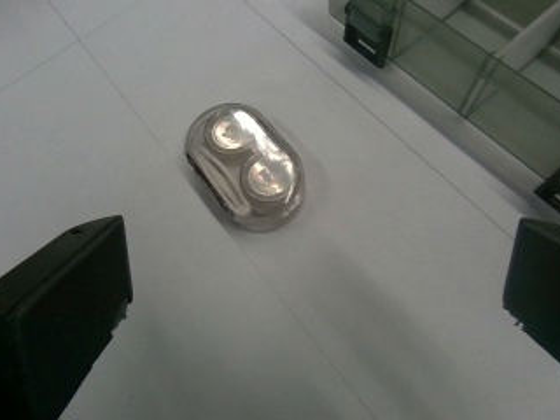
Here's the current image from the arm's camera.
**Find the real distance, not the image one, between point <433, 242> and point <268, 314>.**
7.7 centimetres

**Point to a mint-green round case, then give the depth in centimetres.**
no mint-green round case in this image

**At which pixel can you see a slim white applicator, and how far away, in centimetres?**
slim white applicator not found

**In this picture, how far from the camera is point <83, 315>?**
7.1 centimetres

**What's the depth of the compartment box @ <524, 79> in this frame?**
13.8 centimetres

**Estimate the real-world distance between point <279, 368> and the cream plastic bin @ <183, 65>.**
not in this picture

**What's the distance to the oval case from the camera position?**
16.7 centimetres

